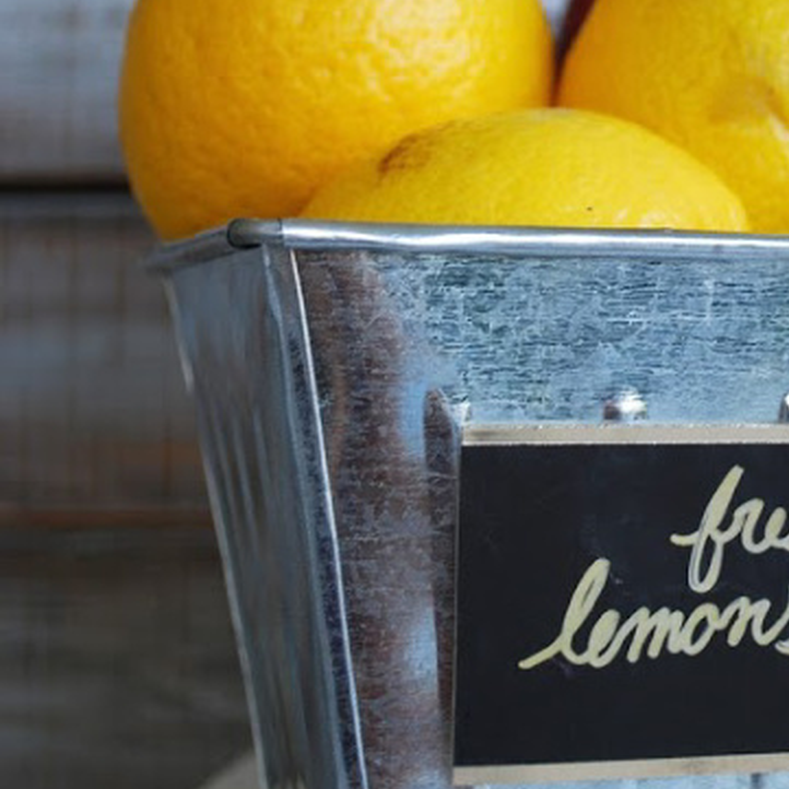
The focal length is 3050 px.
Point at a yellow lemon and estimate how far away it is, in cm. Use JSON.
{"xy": [534, 178], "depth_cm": 45.9}
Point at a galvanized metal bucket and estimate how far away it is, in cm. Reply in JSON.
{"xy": [621, 352], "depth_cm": 45.6}
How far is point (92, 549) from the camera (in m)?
0.73
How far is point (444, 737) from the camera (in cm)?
45.4
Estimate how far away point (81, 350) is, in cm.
73.6
